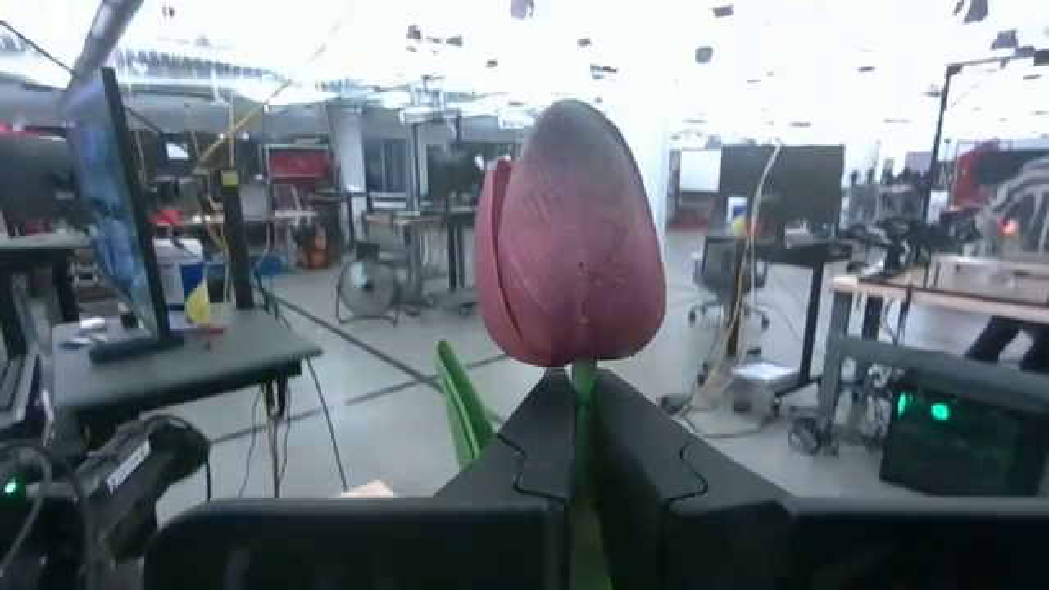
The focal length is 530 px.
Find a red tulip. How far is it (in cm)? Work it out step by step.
Location: (569, 276)
Endpoints: (539, 120), (585, 358)
Apparent size = √((585 − 539)² + (358 − 120)²) = 242 px
Actual size ≈ 4.4 cm
Depth = focal length × actual size ÷ apparent size = 530 × 4.4 ÷ 242 = 9.6 cm
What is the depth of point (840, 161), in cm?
276.8
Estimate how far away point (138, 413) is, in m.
0.927
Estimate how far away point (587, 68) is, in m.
4.860
